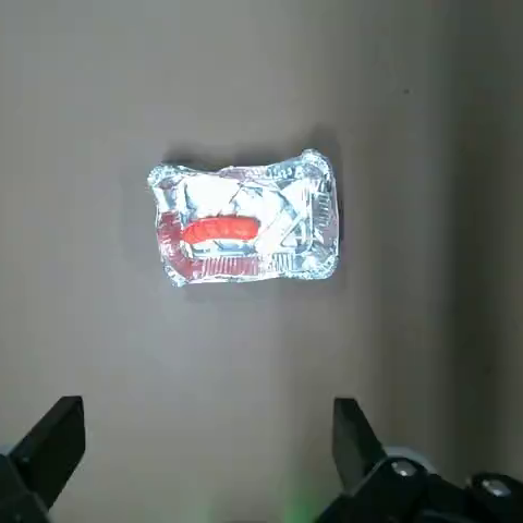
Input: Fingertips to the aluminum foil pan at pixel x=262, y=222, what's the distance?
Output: 42.2 centimetres, roughly.
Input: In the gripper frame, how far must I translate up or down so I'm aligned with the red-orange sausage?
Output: Offset is 5.1 centimetres up.
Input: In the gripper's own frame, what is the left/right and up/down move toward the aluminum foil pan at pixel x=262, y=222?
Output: Move 3.8 centimetres right and 5.8 centimetres up.
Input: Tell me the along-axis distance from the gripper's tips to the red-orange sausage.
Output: 41.2 centimetres from the fingertips.
